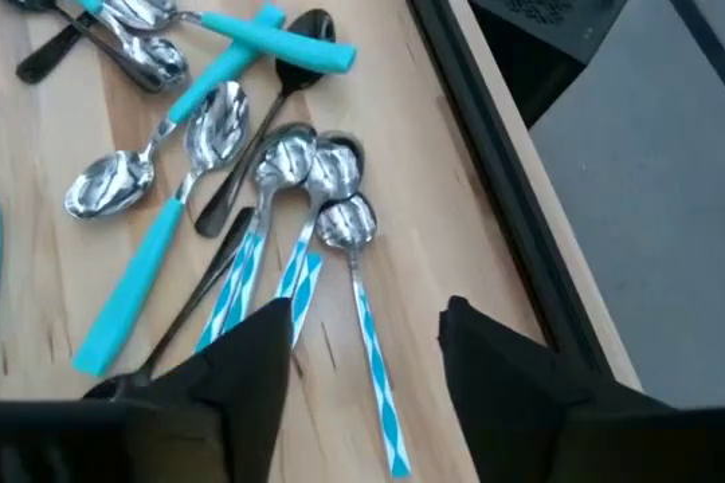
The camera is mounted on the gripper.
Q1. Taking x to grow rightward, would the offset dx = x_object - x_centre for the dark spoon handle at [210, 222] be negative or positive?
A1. negative

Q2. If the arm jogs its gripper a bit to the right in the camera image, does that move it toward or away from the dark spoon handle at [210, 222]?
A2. away from

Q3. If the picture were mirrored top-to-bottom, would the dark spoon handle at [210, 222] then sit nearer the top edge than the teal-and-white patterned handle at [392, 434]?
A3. no

